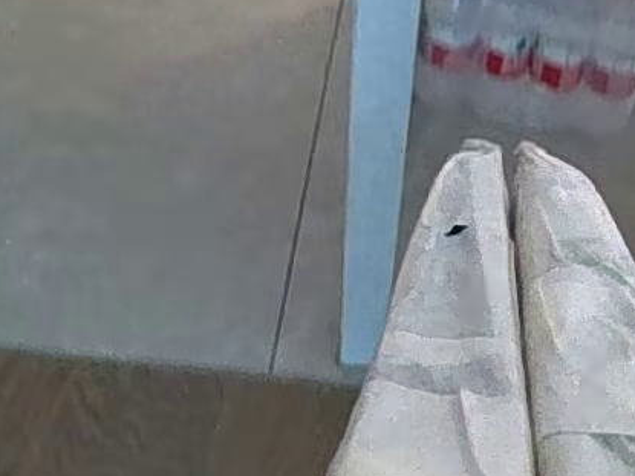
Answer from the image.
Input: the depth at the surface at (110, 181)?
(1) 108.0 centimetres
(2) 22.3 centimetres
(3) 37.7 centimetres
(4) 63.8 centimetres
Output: 1
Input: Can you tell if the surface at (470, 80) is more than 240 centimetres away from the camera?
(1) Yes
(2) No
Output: 2
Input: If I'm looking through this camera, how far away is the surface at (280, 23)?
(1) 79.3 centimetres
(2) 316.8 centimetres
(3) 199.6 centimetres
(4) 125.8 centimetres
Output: 4
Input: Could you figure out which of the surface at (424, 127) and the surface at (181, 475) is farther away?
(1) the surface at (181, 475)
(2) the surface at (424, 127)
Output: 2
